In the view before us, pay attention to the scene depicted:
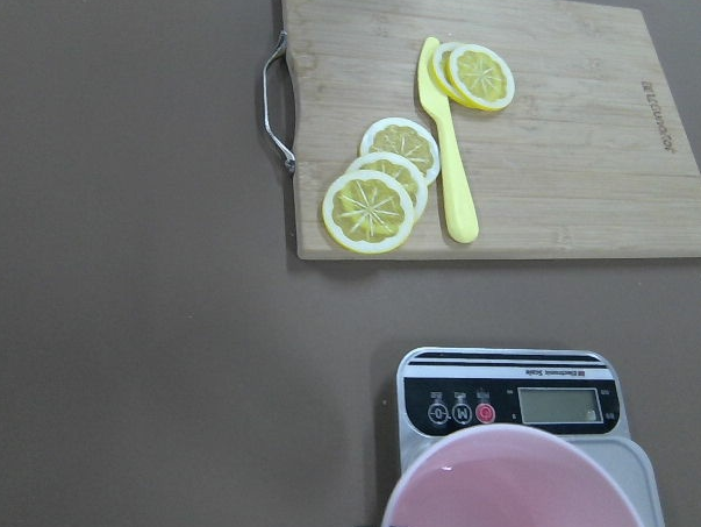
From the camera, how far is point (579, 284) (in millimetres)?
389

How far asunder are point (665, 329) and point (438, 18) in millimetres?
292

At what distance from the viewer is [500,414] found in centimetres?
31.6

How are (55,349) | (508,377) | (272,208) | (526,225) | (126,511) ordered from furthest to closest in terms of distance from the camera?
(526,225) → (272,208) → (508,377) → (55,349) → (126,511)

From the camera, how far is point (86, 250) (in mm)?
315

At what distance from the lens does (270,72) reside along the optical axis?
0.39 meters

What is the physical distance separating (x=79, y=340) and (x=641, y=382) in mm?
358

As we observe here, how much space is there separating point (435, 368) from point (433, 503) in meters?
0.10

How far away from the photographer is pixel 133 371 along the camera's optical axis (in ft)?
0.97

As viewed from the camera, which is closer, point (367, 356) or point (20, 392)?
point (20, 392)

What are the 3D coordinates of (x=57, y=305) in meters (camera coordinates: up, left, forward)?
(-0.023, 0.164, 0.300)

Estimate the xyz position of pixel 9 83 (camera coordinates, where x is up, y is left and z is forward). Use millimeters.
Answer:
(115, 218, 343)

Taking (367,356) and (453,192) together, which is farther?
(453,192)

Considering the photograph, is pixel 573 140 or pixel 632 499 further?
pixel 573 140

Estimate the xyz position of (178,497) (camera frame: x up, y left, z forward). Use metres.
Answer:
(-0.122, 0.090, 0.280)

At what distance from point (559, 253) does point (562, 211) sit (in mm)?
32

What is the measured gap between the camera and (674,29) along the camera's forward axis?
524 mm

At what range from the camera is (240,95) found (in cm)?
38.0

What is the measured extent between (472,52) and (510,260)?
0.529 ft

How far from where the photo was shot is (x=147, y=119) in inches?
14.02

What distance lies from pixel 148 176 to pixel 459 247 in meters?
0.21

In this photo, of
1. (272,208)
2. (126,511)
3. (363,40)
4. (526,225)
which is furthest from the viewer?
(363,40)

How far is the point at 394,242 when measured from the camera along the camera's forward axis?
0.34m
